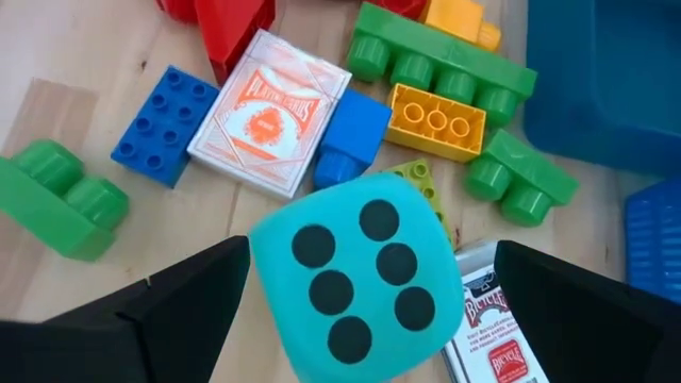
If the hand keeps moving straight where it points, how far until the fingertips are level with the teal dice cube @ column 356, row 280? (in metres) Answer: 0.019 m
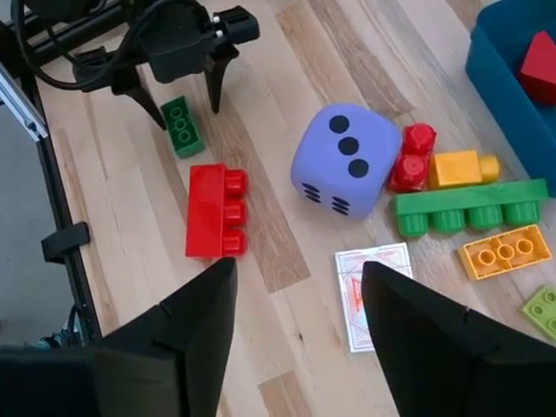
If the hand keeps moving straight where it points, how far until the fingertips are level with the white picture card @ column 352, row 299? (in metres) Answer: 0.198 m
